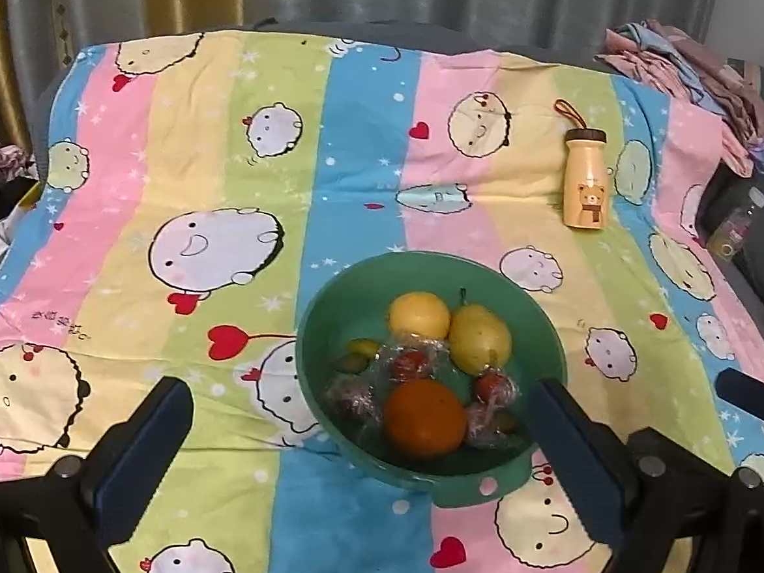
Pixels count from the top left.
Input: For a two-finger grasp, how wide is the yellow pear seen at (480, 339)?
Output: roughly 0.055 meters
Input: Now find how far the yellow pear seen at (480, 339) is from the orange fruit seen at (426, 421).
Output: roughly 0.092 meters
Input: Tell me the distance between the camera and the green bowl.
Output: roughly 0.353 meters
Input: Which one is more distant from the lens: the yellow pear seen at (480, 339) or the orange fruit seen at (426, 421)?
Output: the yellow pear
